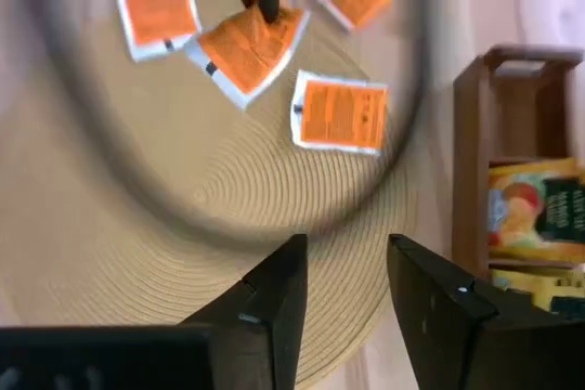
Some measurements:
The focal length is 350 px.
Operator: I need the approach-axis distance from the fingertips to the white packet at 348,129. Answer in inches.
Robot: Still 8.3 in.
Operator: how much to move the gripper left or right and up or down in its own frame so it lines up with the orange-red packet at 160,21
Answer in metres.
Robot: Move 0.155 m to the left and 0.090 m up.
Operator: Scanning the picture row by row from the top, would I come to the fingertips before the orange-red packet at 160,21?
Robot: No.
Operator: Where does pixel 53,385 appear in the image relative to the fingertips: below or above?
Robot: In the image, pixel 53,385 is below the fingertips.
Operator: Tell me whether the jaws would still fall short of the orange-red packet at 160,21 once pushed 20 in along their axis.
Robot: no
